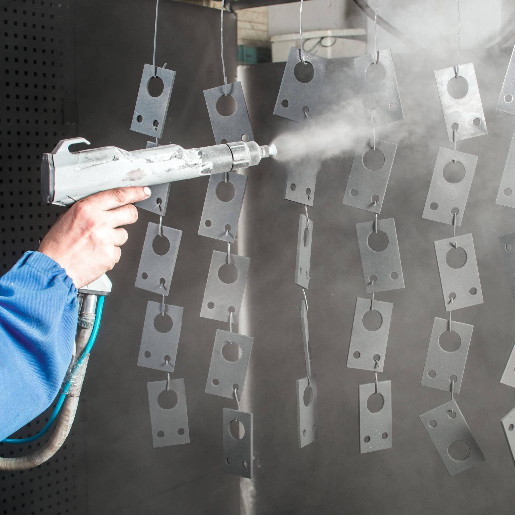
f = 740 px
* **the gray metal plate at [461, 105] depth (from camera):** 105.7cm
* **depth reading for the metal gun body:** 101.7cm
* **the spot at pixel [440, 15] distance from viewpoint:** 118.4cm
